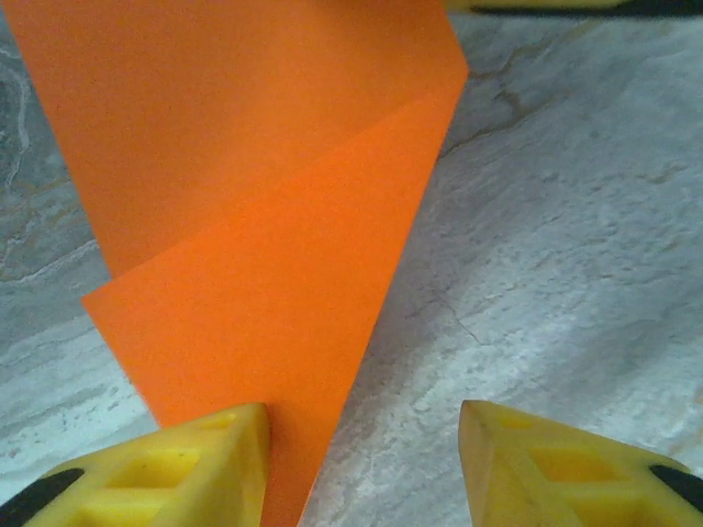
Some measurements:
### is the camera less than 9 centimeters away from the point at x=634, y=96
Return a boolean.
False

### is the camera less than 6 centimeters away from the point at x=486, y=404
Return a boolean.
False

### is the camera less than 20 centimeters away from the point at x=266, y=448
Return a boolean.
True

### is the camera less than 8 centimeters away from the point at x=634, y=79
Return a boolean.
False

